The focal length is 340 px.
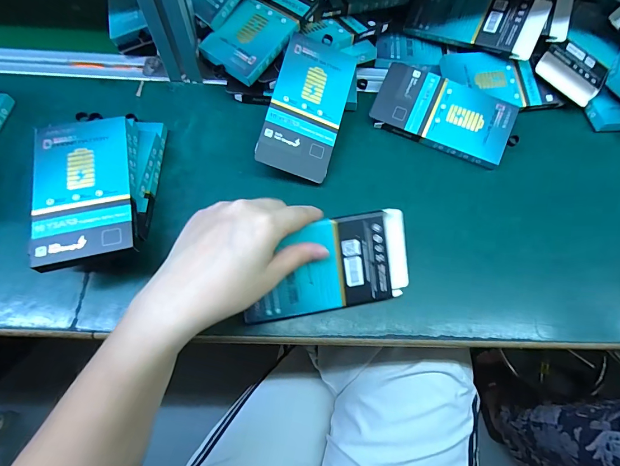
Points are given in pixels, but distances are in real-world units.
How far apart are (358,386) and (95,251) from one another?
0.32 meters

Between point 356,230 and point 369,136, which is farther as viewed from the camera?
point 369,136

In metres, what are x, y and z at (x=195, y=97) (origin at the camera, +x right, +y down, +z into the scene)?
(-0.139, -0.164, 0.406)

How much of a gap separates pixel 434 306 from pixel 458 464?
20.4 centimetres

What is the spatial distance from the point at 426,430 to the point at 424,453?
2.2 cm

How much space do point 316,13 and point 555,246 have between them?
1.234 ft

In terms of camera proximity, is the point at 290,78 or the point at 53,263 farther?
the point at 290,78

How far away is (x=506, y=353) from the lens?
2.877ft

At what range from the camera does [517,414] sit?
77.1 centimetres

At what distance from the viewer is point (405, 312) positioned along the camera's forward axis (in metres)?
0.31

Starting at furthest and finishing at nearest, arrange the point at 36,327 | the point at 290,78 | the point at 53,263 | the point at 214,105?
the point at 214,105 → the point at 290,78 → the point at 36,327 → the point at 53,263

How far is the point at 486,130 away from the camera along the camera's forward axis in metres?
0.38

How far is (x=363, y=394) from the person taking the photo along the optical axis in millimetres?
396

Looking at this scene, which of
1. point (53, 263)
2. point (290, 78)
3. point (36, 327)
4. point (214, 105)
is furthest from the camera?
point (214, 105)

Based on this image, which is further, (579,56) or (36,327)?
(579,56)

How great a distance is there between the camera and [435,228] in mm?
351

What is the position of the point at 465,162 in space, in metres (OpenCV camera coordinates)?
(0.177, -0.081, 0.383)

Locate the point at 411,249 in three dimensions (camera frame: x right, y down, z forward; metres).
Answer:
(0.103, 0.017, 0.340)

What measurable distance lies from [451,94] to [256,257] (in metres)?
0.31

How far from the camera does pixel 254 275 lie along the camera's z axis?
237mm

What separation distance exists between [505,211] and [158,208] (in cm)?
36.5

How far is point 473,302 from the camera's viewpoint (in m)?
0.32

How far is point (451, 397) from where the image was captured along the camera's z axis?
37.5 centimetres
